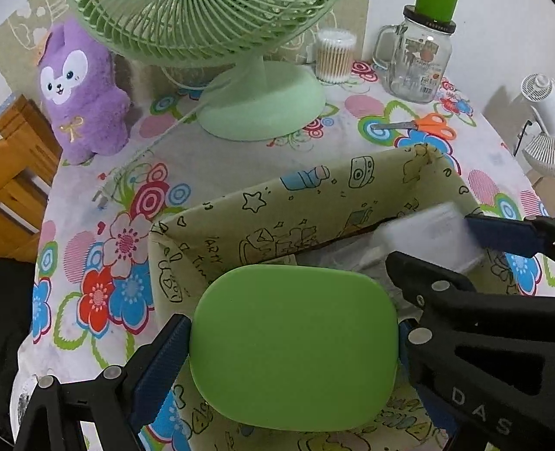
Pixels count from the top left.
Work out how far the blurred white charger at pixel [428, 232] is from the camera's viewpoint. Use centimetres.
12.7

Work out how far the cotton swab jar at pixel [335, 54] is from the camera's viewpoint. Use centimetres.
31.0

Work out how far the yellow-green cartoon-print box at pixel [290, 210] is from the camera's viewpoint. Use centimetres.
16.0

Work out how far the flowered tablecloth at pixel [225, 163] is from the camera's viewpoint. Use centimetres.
28.8

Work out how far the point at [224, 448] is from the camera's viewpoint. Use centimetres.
10.0

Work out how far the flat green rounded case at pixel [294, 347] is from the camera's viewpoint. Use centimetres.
9.9

